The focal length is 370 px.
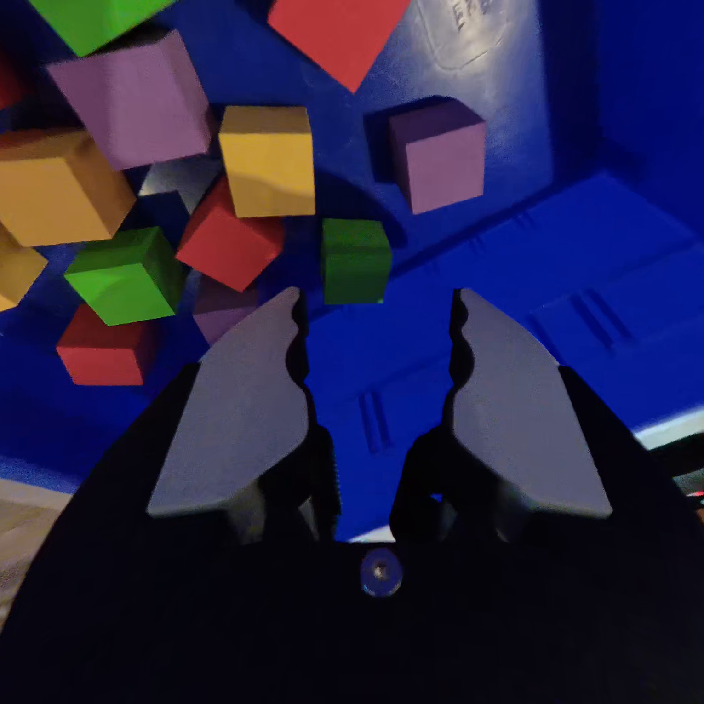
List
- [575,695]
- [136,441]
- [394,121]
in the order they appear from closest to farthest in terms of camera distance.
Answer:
[575,695], [136,441], [394,121]

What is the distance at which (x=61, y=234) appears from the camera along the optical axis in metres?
0.12

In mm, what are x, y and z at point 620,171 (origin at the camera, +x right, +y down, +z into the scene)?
(109, -74, 135)

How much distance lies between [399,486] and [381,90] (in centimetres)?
13.7

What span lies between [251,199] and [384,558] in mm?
102

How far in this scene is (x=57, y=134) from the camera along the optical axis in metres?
0.11

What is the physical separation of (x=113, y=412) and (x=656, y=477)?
22.9 centimetres

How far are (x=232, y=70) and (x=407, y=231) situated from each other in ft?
0.28

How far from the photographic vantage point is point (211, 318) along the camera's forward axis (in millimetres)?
149

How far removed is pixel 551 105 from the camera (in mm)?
123

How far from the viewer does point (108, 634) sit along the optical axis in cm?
5.0

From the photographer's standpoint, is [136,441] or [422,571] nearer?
[422,571]

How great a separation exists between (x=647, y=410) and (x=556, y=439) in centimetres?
6.1

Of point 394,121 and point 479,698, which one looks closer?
point 479,698

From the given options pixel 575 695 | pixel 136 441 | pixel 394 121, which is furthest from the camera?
pixel 394 121

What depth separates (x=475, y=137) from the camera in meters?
0.11

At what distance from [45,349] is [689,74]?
0.864 ft

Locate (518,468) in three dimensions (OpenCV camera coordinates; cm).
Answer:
(3.1, 2.1, 6.8)

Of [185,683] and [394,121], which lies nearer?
[185,683]

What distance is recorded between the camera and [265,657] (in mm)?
47

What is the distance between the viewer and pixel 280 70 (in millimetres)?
108

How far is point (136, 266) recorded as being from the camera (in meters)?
0.13

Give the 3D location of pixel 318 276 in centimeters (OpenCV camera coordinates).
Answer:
(-1.4, -3.7, 17.1)
